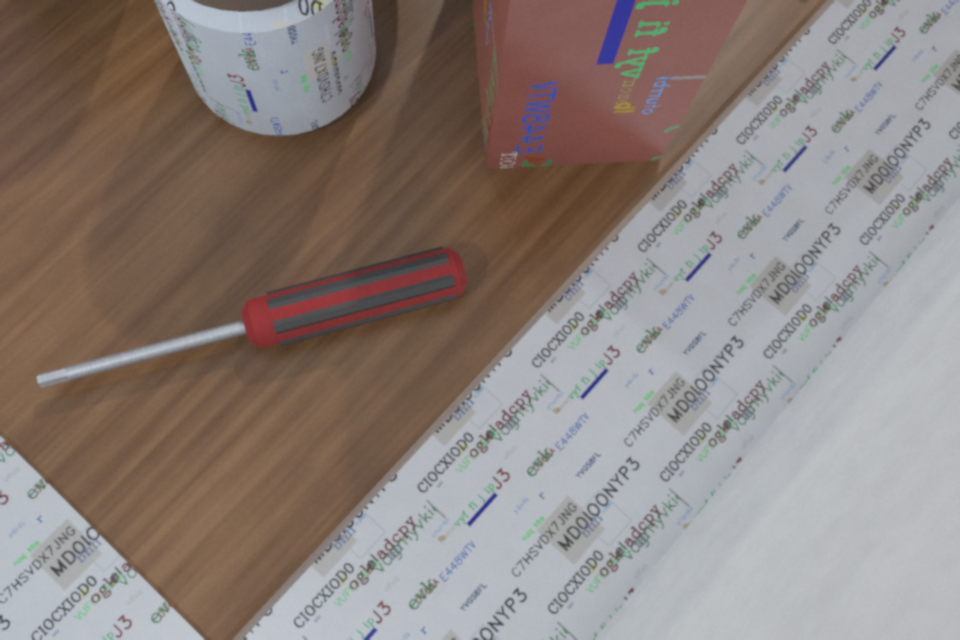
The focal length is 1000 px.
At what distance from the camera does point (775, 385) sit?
1233 millimetres

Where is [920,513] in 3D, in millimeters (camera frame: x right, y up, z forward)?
(250, -110, 567)

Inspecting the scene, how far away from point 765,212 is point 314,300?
1.044 meters

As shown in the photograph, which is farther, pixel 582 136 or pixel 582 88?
pixel 582 136

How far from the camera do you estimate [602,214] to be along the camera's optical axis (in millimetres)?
382

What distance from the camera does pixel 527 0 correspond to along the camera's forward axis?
0.902ft

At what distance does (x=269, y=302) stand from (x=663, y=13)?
0.531 ft

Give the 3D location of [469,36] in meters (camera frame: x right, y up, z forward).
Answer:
(-0.004, 0.113, 0.399)

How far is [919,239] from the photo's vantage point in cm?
129.4

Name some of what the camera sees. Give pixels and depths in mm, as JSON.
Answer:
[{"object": "screwdriver", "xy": [311, 309], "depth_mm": 348}]

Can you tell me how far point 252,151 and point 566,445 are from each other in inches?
34.14

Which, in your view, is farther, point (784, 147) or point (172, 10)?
point (784, 147)

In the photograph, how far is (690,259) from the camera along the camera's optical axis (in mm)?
1270

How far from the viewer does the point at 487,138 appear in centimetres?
37.0

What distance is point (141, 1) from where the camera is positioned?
15.59 inches

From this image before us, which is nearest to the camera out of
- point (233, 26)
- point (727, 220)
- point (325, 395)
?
point (233, 26)

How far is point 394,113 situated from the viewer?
1.276 feet

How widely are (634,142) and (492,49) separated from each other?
0.231ft
